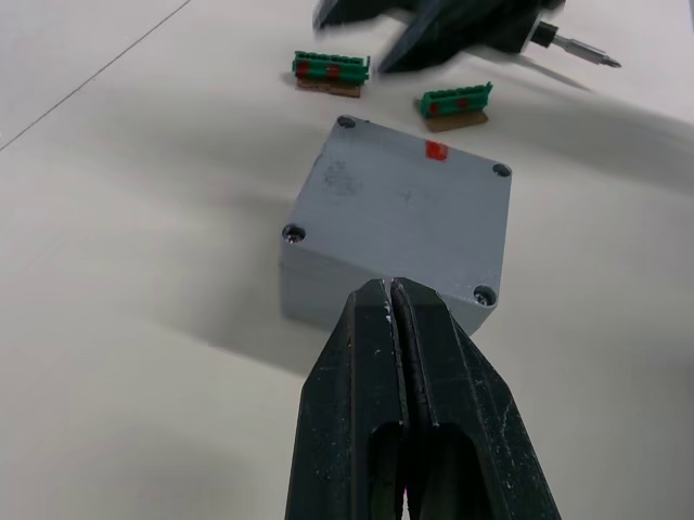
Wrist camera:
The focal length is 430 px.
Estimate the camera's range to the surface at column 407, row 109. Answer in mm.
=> approximately 293 mm
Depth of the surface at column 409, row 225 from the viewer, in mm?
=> approximately 159 mm
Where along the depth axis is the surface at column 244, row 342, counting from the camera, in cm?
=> approximately 18.8 cm
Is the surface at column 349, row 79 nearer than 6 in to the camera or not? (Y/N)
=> N
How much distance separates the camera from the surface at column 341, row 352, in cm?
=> approximately 7.0 cm
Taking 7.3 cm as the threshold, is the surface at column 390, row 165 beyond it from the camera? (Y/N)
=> Y
